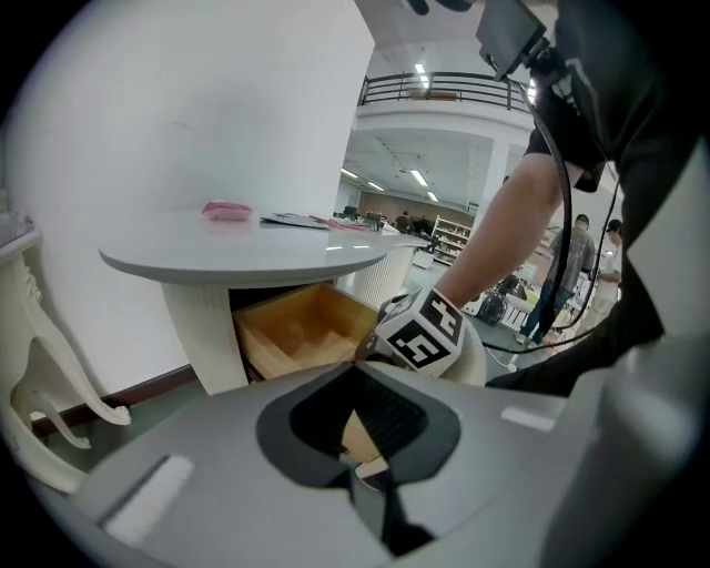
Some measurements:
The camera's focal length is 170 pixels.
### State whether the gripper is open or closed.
It's not clear from this view.

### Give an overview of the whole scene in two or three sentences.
A rounded table with a pale glossy top stands against a white wall, with a pink item and some flat items on top and an empty-looking wooden drawer pulled open below. A person in dark clothing reaches in from the right, near a white device with black square markers. Behind them is a large indoor space with ceiling lights, an upper-level railing, shelves and a few other people.

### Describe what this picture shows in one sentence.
A fisheye view from a gripper-mounted camera shows a white table with an open wooden drawer, and a person's arm reaching toward it with a device covered in black-and-white markers.

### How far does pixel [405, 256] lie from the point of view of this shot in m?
0.89 meters

